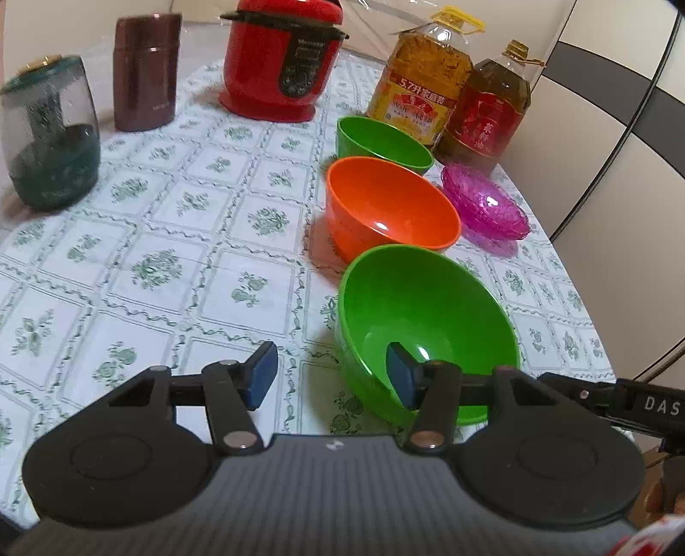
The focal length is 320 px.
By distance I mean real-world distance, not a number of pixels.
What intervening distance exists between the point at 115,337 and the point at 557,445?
263mm

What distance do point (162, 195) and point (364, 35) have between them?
5.554ft

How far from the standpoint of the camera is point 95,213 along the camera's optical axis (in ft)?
0.890

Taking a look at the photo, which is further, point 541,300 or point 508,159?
point 508,159

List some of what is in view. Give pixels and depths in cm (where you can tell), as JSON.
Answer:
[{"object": "red electric cooker", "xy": [283, 60], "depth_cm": 44.5}, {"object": "green-grey jar", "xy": [47, 137]}, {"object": "orange bowl", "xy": [390, 210], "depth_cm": 37.8}, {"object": "maroon canister", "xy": [146, 73], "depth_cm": 34.8}]

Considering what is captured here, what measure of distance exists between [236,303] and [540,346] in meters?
0.362

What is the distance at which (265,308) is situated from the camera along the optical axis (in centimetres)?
26.6

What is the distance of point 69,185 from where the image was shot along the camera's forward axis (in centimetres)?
24.7

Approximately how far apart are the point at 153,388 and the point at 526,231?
1.726ft

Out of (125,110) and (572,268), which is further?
(572,268)

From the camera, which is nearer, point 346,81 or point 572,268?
point 346,81

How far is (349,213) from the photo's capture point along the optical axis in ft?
0.882

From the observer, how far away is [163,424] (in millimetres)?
60

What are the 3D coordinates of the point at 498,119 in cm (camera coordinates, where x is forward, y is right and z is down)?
(55.3, 34.7, -31.6)

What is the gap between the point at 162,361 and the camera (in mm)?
202

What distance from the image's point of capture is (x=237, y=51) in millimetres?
447

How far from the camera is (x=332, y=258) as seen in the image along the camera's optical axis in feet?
1.102

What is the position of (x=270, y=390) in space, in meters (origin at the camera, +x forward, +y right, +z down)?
(0.215, -0.045, 0.087)
